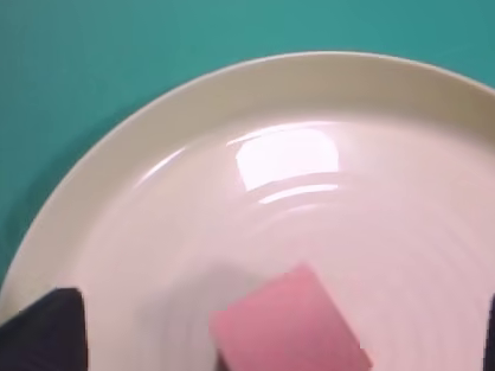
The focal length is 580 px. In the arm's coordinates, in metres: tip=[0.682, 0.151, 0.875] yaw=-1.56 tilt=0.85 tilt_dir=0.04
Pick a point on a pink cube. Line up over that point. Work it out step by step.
Pink cube: at (288, 347)
Where the gripper would land: (283, 302)
Gap right in the image ≈ 0.001 m
Gap up in the image ≈ -0.011 m
Image right, in the arm's axes = (cos(yaw), sin(yaw)) = (cos(-1.56), sin(-1.56)) = (0.011, -1.000)
Image up, in the arm's axes = (-sin(yaw), cos(yaw)) = (1.000, 0.011)
Move = gap right · image right + gap up · image up = 0.001 · (0.011, -1.000) + (-0.011) · (1.000, 0.011) = (-0.011, -0.001) m
Target = tip + move = (0.682, 0.151) + (-0.011, -0.001) = (0.671, 0.150) m
Distance to move = √((-0.011)² + (-0.001)²) = 0.011 m
Lined up before moving (within 0.02 m)? 0.011 < 0.02, so yes
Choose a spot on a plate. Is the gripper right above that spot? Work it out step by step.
Plate: at (439, 130)
Where the gripper would land: (283, 302)
Gap right in the image ≈ 0.056 m
Gap up in the image ≈ 0.065 m
Image right, in the arm's axes = (cos(yaw), sin(yaw)) = (cos(-1.56), sin(-1.56)) = (0.011, -1.000)
Image up, in the arm's axes = (-sin(yaw), cos(yaw)) = (1.000, 0.011)
Move = gap right · image right + gap up · image up = 0.056 · (0.011, -1.000) + 0.065 · (1.000, 0.011) = (0.066, -0.055) m
Target = tip + move = (0.682, 0.151) + (0.066, -0.055) = (0.748, 0.096) m
Distance to move = √(0.066² + (-0.055)²) = 0.086 m
Lined up (within 0.02 m)? 0.086 ≥ 0.02, so no
